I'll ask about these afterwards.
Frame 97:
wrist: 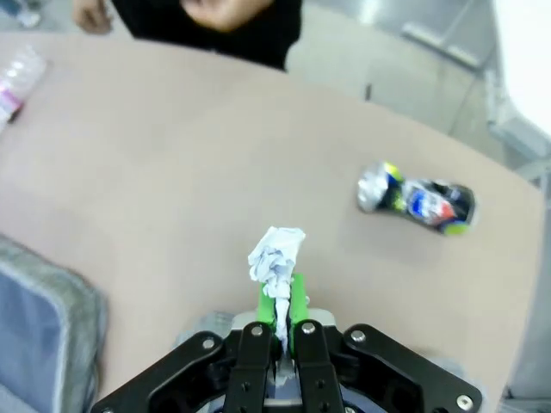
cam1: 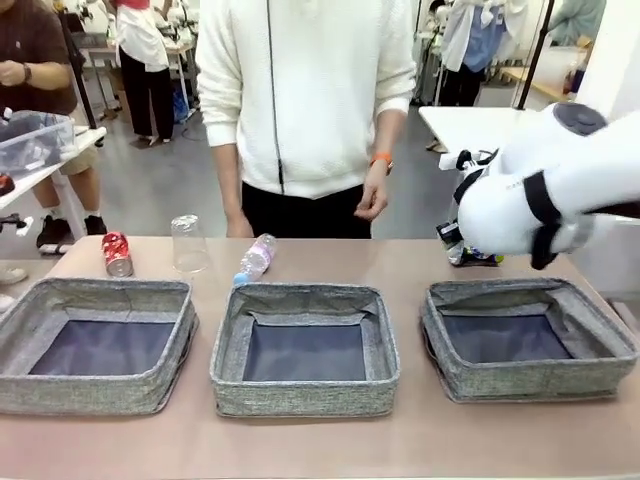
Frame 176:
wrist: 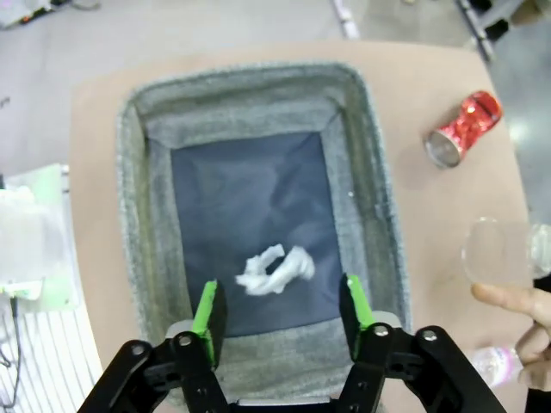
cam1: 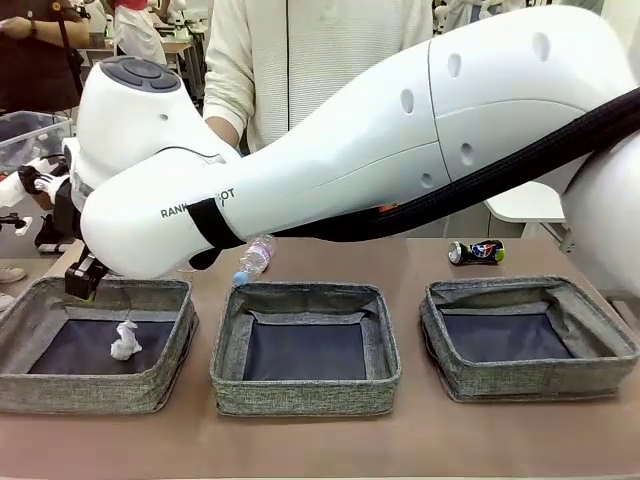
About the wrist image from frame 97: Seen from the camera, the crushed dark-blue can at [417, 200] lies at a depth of 27.0 centimetres.
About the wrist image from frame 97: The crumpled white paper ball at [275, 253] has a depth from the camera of 14.1 centimetres.
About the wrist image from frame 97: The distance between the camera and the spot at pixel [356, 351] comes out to 9.4 centimetres.
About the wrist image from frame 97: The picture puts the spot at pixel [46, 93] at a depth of 30.8 centimetres.
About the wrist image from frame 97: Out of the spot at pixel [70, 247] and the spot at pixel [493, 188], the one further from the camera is the spot at pixel [493, 188].
